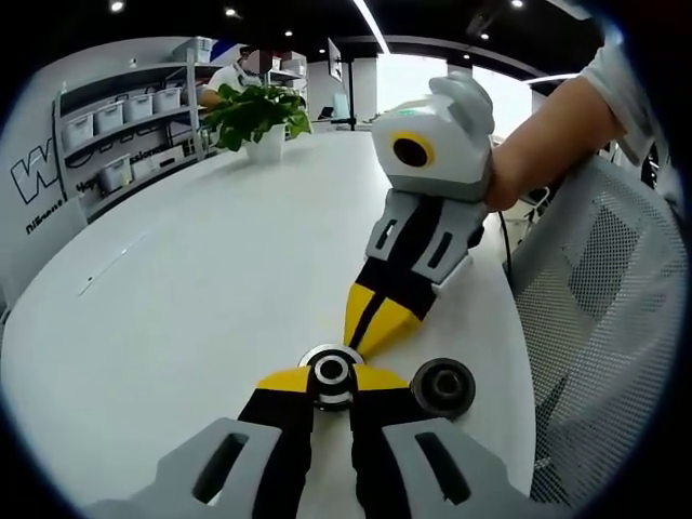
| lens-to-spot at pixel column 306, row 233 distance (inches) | 11.3 |
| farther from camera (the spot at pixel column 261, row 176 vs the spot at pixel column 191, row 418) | spot at pixel column 261, row 176 |
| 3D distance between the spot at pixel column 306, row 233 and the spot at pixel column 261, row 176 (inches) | 13.7 |
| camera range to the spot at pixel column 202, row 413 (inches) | 4.3 |
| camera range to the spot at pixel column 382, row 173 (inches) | 20.0 |
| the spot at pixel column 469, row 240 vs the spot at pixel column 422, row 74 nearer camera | spot at pixel column 469, row 240 |
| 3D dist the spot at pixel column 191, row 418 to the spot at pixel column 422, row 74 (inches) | 221.9 |
